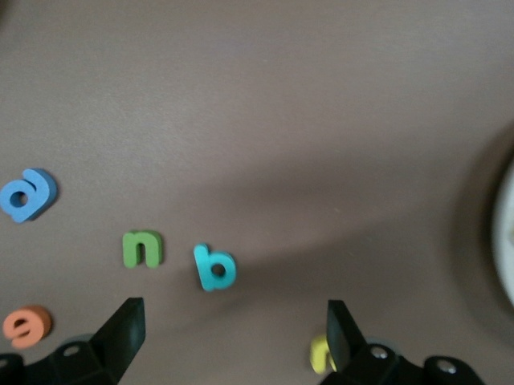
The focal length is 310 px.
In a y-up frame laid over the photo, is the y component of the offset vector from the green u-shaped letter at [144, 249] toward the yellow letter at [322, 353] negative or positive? negative
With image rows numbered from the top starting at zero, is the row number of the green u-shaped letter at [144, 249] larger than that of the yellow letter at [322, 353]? no
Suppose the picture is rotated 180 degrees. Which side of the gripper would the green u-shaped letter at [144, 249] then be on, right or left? right
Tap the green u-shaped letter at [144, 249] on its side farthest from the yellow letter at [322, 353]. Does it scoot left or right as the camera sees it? right
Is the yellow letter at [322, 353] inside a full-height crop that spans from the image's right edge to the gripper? yes
